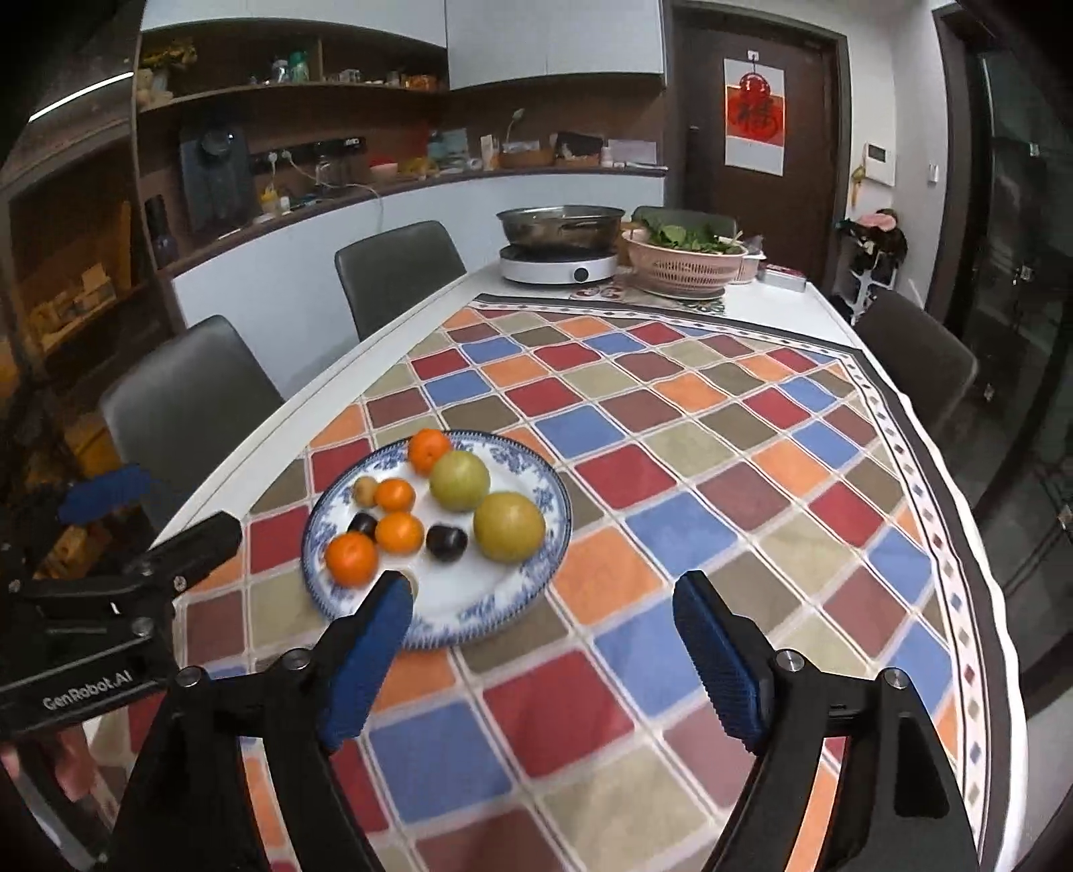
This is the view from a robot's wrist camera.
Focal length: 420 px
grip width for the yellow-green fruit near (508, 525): 4.8 cm
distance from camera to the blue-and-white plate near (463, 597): 26.5 cm
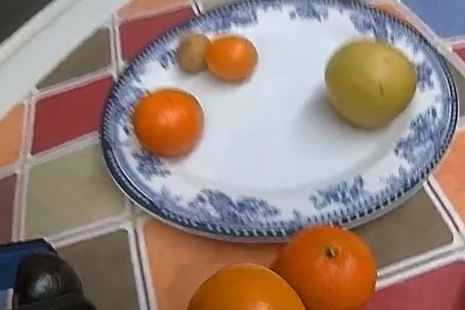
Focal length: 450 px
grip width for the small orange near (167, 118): 3.9 cm
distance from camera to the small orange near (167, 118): 23.2 cm
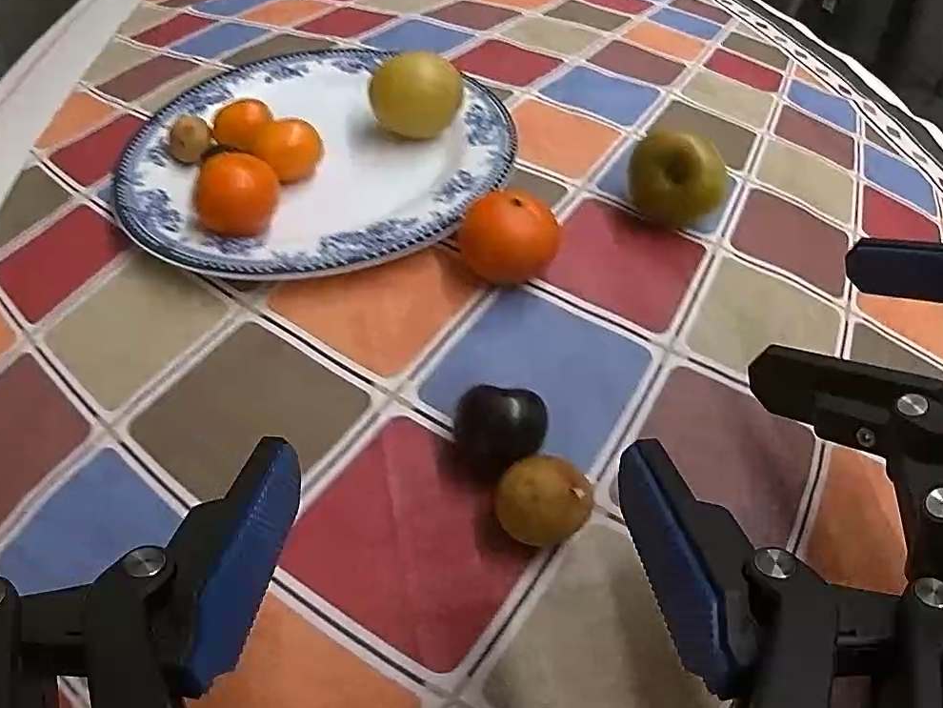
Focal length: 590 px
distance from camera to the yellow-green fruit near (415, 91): 28.1 cm
